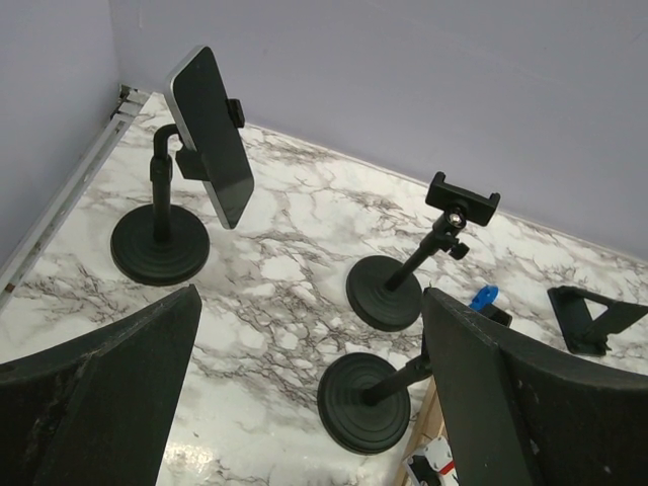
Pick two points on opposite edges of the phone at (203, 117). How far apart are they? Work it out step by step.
True span ≈ 14.5 cm
Edges: (183, 60), (239, 220)
Span in pixels = √((239 - 183)² + (220 - 60)²) = 170 px
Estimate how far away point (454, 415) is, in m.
0.113
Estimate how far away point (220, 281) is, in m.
0.488
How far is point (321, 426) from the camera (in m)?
0.433
